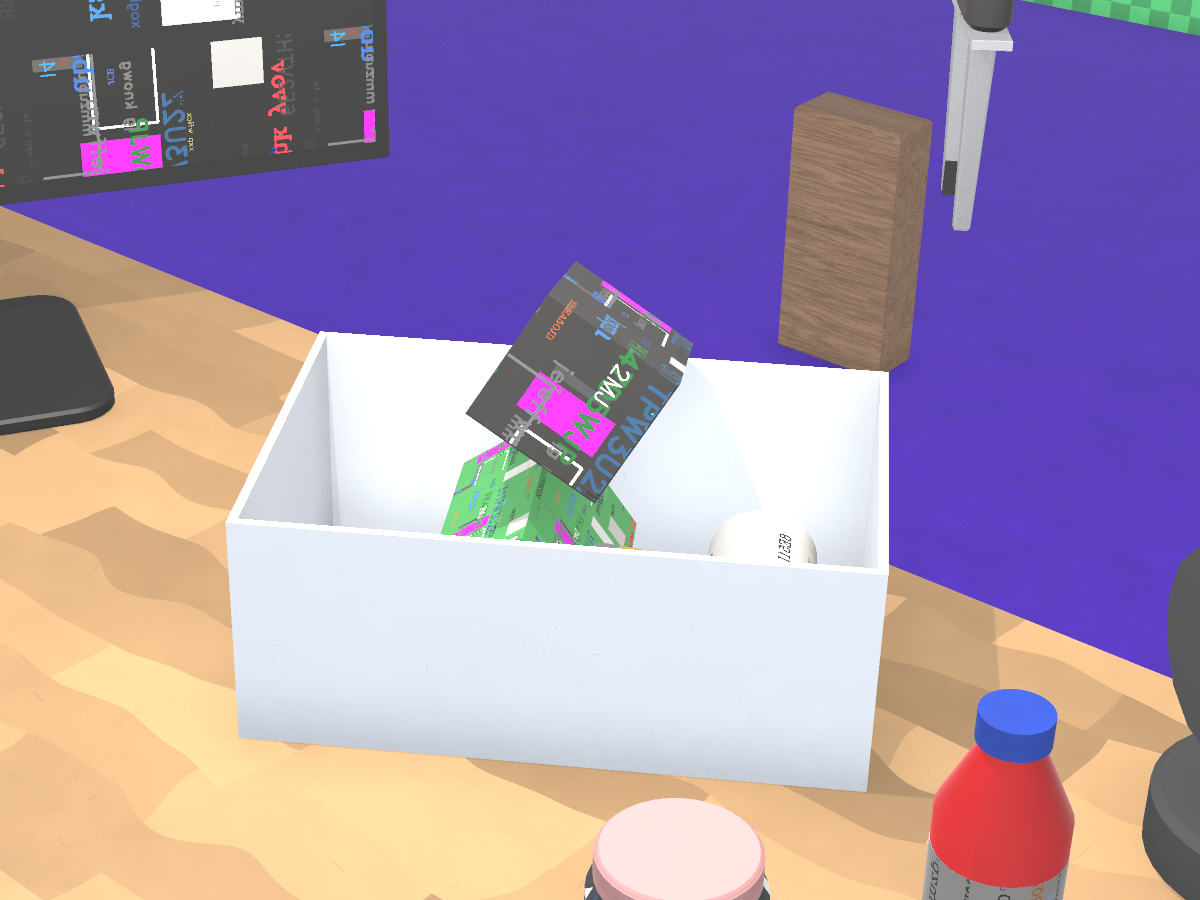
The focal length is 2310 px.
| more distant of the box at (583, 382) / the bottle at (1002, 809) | box |
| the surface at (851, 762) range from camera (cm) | 107.6 |
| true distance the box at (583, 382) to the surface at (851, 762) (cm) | 21.6 |
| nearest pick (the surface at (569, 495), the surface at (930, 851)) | surface at (930, 851) |
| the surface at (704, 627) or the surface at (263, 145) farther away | surface at (263, 145) |
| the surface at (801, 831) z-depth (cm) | 105.6 |
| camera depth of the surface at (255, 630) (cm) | 107.7 |
